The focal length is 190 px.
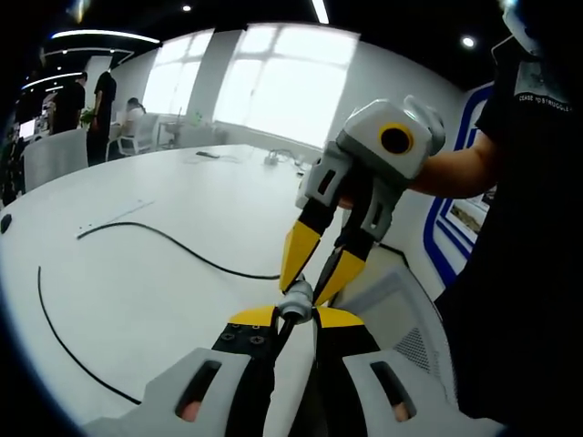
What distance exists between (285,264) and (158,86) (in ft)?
16.05

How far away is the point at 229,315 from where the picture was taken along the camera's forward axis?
0.28m

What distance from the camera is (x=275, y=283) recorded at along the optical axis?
38.2 cm

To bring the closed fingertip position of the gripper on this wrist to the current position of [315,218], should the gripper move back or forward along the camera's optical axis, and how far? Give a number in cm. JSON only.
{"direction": "forward", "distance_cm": 2.6}

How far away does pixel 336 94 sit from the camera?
6.546 feet

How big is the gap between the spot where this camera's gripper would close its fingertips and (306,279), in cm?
31.5

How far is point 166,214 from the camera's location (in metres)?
0.46

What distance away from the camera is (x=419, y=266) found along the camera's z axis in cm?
186.1

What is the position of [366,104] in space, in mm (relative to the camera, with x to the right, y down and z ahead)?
(868, -1413, 1903)

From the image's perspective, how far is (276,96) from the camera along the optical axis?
223.1 cm

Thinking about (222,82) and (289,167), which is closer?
(289,167)

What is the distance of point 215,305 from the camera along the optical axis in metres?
0.29

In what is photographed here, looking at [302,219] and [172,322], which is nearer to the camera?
[302,219]

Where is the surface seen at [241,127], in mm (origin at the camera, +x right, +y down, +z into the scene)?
(-776, -1368, 2520)

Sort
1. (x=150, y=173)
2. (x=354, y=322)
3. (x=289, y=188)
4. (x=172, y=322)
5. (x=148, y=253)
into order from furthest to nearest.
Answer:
1. (x=289, y=188)
2. (x=150, y=173)
3. (x=148, y=253)
4. (x=172, y=322)
5. (x=354, y=322)

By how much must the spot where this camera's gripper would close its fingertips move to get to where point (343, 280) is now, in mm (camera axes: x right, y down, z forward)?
(32, -16, 15)

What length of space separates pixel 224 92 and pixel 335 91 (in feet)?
5.67

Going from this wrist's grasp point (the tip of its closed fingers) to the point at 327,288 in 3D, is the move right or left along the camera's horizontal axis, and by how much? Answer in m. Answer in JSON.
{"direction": "right", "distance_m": 0.019}

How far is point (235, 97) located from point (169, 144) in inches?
54.66

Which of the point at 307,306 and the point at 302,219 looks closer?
the point at 307,306

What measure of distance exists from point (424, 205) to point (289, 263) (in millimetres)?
2561

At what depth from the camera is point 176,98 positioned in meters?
2.64

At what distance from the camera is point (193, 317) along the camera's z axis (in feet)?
0.82

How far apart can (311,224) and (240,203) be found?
0.57 m

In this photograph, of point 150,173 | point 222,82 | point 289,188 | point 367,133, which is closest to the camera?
point 367,133

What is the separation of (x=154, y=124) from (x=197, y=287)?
332.4 cm

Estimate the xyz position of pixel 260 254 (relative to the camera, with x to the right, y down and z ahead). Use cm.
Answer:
(-8.1, 8.0, 45.4)
